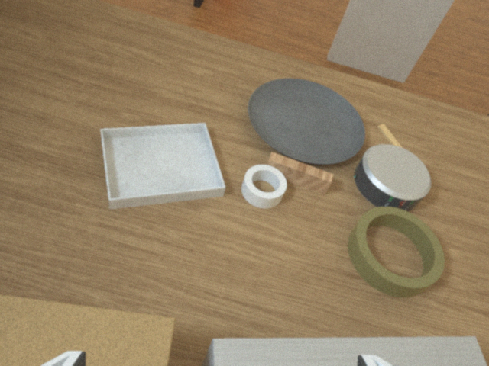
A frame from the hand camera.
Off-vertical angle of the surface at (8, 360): 90°
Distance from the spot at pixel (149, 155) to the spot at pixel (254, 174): 121 millimetres
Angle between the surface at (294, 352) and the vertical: 90°
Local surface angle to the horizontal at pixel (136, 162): 0°
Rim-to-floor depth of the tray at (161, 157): 14 millimetres
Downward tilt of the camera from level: 50°
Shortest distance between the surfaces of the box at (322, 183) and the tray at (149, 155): 56 millimetres
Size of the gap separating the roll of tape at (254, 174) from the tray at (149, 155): 23 millimetres
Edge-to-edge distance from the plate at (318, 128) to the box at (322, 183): 12 millimetres
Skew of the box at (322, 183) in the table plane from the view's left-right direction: 17°
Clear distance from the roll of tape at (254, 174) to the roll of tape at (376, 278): 84 millimetres
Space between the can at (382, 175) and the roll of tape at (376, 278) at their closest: 8 millimetres
